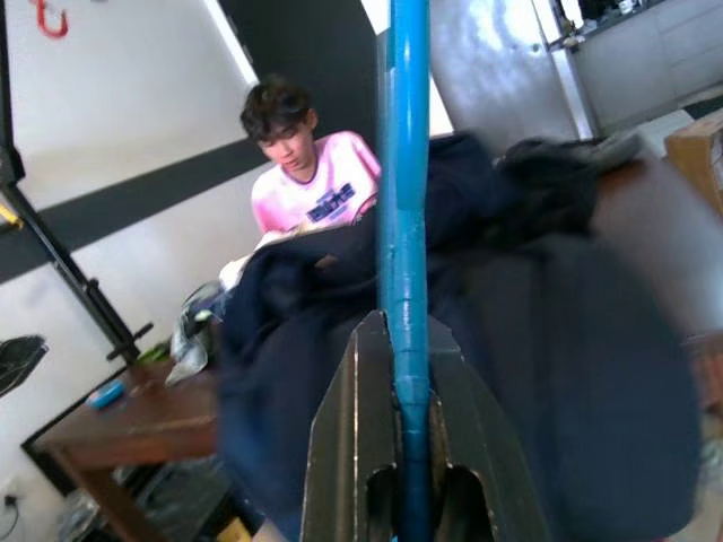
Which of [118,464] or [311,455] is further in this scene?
[118,464]

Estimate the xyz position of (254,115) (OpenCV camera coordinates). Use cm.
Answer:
(-26.8, -36.7, 112.3)

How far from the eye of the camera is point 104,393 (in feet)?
2.96

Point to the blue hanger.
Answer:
[404, 168]

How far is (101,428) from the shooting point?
2.726ft

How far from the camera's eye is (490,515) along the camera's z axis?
6.1cm

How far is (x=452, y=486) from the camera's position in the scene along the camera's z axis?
6.6 centimetres

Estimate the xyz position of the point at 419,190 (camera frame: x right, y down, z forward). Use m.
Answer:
(0.011, -0.014, 0.089)

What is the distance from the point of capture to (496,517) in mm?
61

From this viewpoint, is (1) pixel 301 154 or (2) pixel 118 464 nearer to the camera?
(2) pixel 118 464

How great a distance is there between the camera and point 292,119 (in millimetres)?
1127

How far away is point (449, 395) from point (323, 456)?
0.02m

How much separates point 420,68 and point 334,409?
0.06 m

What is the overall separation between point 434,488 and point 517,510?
0.045 ft

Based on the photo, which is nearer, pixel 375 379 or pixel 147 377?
pixel 375 379

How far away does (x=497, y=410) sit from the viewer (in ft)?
0.25

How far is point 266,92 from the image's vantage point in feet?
3.66

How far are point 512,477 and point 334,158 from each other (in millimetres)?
1285
